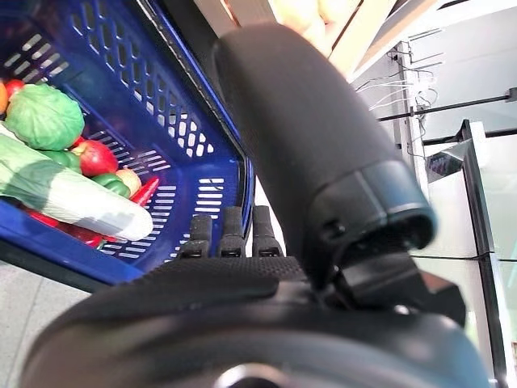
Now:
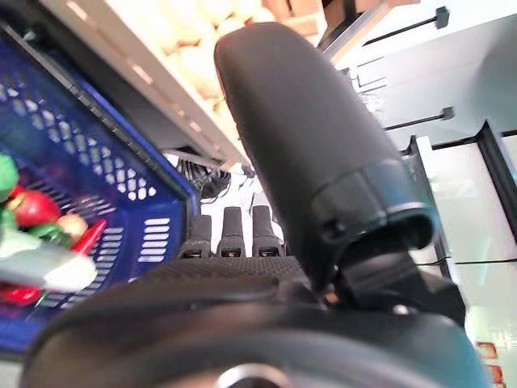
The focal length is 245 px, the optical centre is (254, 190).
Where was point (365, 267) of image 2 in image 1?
on the gripper
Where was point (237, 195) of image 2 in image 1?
hidden
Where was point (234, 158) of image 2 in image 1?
hidden
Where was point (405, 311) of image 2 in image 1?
on the gripper
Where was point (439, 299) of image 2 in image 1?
on the gripper
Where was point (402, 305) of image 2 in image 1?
on the gripper
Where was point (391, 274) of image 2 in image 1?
on the gripper
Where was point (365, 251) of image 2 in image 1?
on the gripper
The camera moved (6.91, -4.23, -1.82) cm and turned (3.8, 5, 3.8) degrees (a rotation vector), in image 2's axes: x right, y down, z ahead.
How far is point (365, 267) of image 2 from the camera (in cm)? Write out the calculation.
In image 1: it moves with the camera, so can't triangulate
Depth by eye ≈ 5.7 cm
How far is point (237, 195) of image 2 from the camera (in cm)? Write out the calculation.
In image 1: hidden, so can't triangulate
Depth by eye ≈ 93.8 cm
